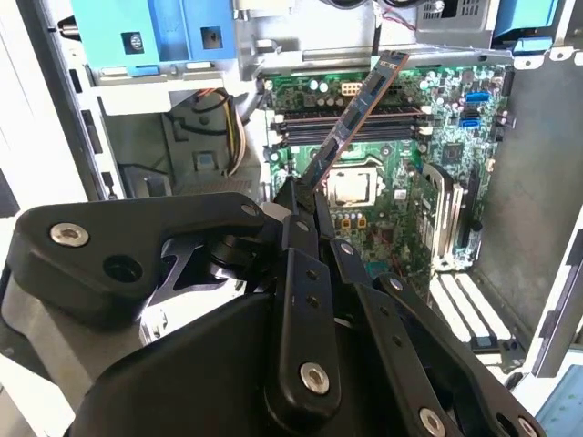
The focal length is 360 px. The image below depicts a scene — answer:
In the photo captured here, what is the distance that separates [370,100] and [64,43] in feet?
0.560

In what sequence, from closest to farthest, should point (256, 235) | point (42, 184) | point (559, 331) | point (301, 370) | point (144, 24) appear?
point (301, 370) < point (256, 235) < point (144, 24) < point (559, 331) < point (42, 184)

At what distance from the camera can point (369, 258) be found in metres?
0.445

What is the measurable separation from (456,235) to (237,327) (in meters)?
0.412

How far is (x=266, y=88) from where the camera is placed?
1.145 feet

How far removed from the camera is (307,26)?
1.118 ft

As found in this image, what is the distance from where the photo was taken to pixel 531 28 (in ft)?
0.679

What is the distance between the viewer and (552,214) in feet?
1.016

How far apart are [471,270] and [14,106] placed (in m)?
0.552

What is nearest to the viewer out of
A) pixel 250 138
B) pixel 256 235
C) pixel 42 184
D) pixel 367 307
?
pixel 367 307

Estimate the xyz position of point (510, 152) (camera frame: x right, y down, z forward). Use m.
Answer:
(0.222, -0.066, 0.361)

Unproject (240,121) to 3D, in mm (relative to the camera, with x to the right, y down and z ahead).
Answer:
(-51, -100, 373)

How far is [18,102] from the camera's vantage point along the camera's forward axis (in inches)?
14.44

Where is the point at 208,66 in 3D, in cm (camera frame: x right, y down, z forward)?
(-4.7, -8.7, 20.6)

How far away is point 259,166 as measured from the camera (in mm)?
394

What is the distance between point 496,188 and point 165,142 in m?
0.362

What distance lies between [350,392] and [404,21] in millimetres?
362

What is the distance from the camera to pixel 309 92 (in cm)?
35.0

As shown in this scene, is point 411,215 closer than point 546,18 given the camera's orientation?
No

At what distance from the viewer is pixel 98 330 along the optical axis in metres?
0.065

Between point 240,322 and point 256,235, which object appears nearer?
point 240,322

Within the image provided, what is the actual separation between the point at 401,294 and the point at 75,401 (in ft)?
0.286

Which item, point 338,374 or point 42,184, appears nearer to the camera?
point 338,374
